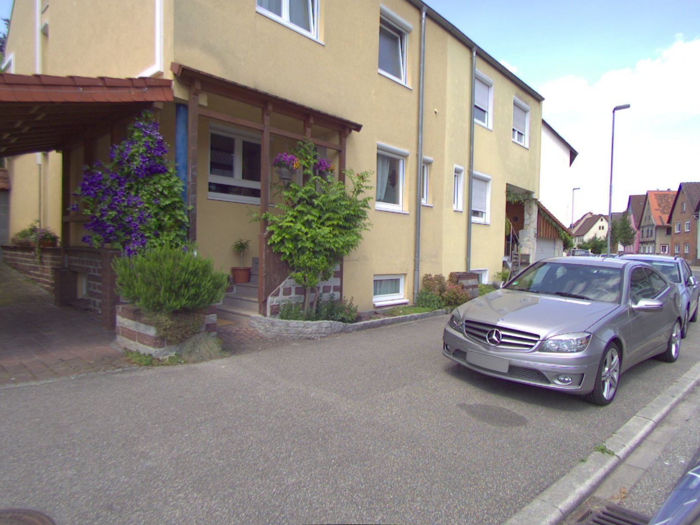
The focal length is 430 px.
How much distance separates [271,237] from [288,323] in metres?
1.31

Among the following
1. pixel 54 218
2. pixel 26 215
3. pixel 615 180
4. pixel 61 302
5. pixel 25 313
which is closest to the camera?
pixel 25 313

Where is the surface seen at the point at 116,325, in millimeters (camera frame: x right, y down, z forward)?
(-3078, 798, 5769)

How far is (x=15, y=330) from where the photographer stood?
6.28 metres

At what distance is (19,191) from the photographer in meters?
12.0

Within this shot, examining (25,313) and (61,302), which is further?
(61,302)

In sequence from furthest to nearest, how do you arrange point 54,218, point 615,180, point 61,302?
point 615,180 > point 54,218 > point 61,302

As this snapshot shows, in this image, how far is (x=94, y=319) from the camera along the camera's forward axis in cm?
733

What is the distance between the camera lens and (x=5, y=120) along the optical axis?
5.78m

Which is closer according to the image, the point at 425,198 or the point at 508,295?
the point at 508,295

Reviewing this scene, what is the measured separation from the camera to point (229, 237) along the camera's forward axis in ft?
26.5

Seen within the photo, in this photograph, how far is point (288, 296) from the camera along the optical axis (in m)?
7.08

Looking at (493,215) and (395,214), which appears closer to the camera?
(395,214)

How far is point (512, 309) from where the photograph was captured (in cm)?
459

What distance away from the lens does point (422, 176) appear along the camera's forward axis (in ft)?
34.9

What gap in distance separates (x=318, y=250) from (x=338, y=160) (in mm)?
1969

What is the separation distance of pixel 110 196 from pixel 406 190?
6202 millimetres

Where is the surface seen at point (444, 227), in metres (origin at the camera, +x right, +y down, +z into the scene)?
(2.41, -0.86, 11.01)

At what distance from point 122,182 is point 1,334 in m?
2.72

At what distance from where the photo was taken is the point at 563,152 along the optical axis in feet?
81.1

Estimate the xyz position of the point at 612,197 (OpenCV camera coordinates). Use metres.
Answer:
(12.55, -3.00, 20.65)

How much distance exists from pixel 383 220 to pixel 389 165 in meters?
1.91

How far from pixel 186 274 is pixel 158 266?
1.02ft
